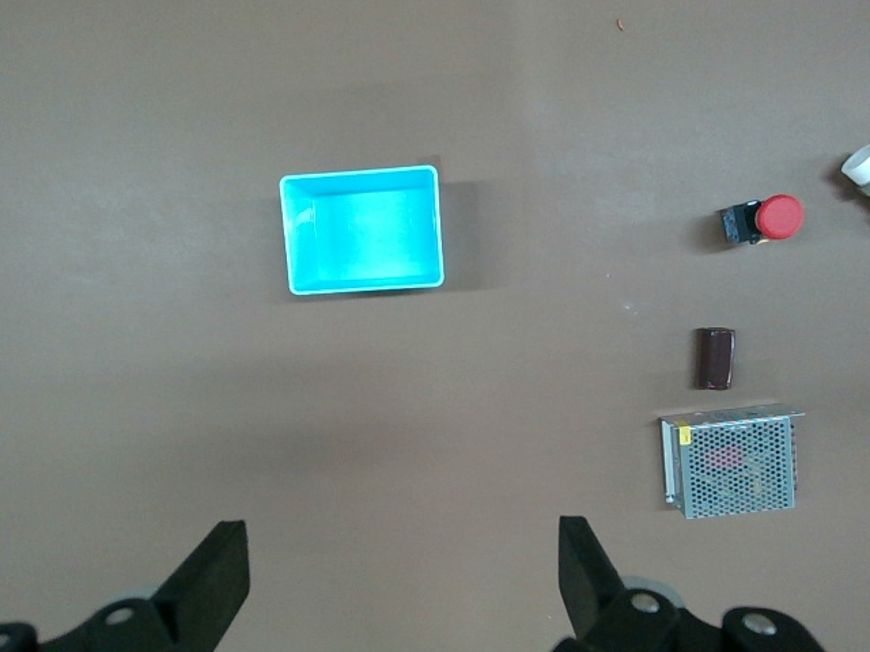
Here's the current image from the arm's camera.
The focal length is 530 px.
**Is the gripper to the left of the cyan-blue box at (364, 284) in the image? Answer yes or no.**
no

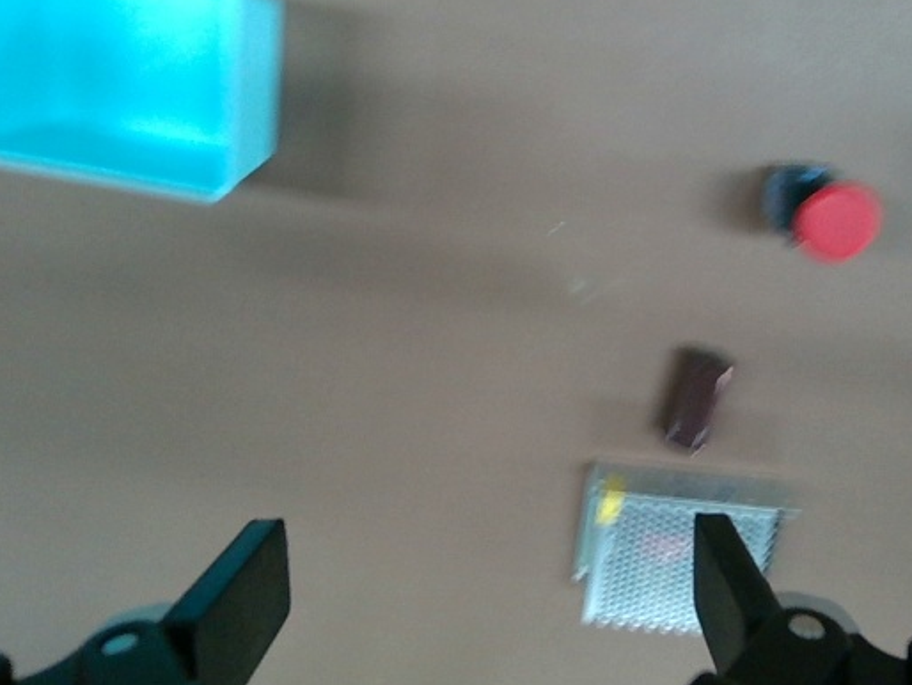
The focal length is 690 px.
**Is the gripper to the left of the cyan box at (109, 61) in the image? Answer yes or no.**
no

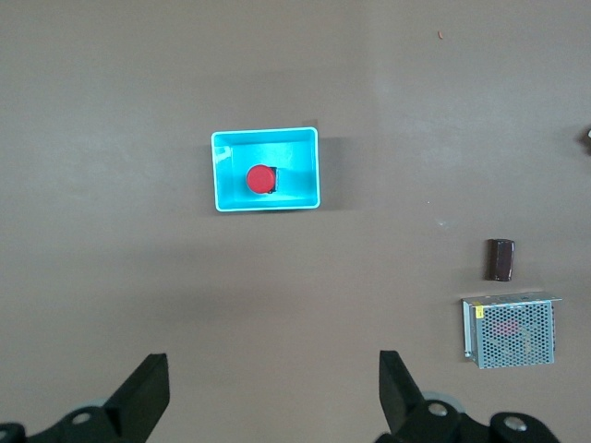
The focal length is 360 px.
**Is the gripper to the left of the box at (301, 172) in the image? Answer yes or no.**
yes

